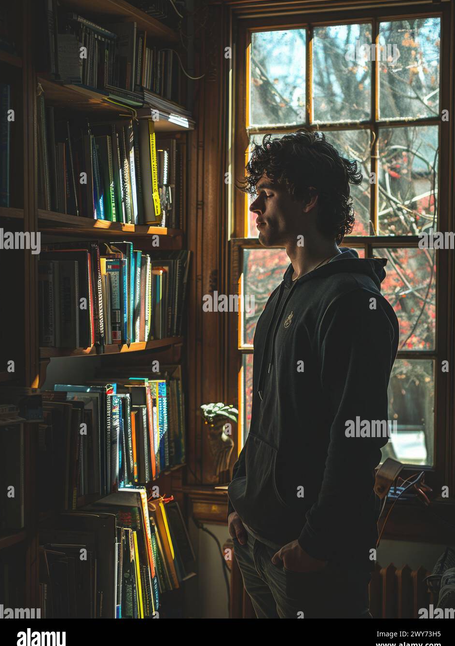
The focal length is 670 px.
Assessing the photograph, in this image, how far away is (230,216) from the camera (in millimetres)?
2545

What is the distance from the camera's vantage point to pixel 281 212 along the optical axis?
1599 mm

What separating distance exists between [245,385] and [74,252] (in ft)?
3.16

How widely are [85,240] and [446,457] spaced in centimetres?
149

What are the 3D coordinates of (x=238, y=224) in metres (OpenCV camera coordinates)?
(0.04, -0.38, 2.57)

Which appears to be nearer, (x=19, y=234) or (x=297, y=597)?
(x=297, y=597)

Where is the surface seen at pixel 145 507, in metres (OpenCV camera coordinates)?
(-0.27, 0.60, 2.15)

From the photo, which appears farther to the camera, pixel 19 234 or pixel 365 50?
pixel 365 50

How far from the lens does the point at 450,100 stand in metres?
2.33

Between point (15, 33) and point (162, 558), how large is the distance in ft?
5.66

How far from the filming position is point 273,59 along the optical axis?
2.53 metres

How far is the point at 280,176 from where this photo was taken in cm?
160

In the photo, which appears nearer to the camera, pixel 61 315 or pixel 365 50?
pixel 61 315

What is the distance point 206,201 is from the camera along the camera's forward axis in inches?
99.8

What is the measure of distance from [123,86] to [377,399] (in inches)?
55.1

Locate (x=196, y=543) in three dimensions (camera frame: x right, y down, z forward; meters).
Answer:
(-0.12, 0.85, 2.57)

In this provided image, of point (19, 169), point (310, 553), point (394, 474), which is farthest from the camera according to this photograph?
point (394, 474)

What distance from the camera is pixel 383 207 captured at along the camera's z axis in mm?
2433

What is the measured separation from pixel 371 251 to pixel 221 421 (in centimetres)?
83

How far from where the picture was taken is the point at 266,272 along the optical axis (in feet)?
8.34

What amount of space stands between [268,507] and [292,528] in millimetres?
71

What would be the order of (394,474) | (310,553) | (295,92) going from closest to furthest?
(310,553)
(394,474)
(295,92)

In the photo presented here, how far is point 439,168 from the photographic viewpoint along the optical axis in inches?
93.4
